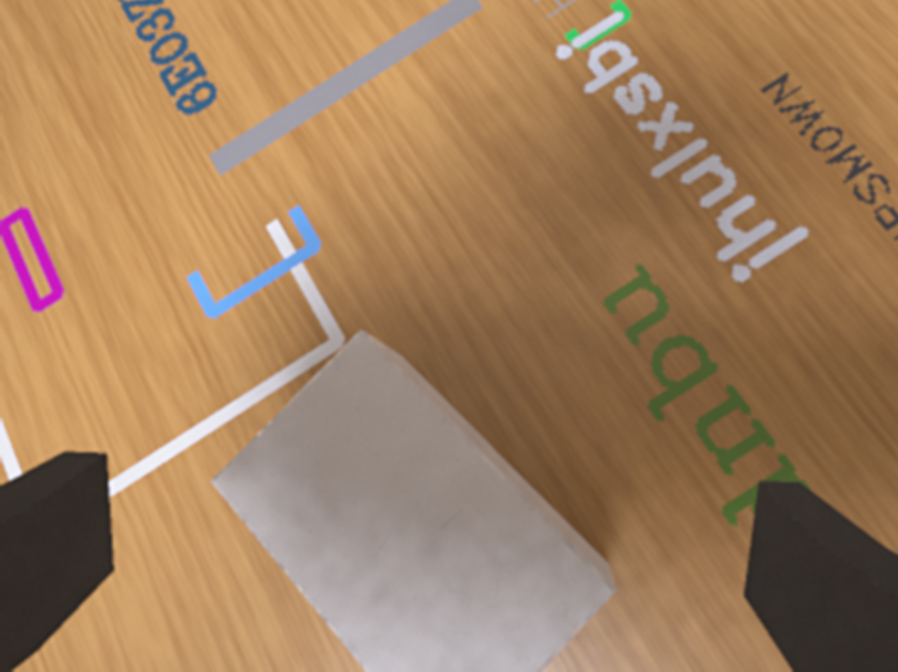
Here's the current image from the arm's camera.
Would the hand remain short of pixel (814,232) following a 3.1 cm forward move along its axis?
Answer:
yes
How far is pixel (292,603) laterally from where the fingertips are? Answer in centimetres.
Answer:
left by 4 cm
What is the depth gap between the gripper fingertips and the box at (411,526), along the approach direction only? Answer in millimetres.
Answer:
20 mm
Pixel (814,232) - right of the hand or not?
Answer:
yes
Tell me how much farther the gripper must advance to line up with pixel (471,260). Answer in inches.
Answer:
3 in
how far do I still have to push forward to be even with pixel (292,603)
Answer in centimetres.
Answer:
5 cm
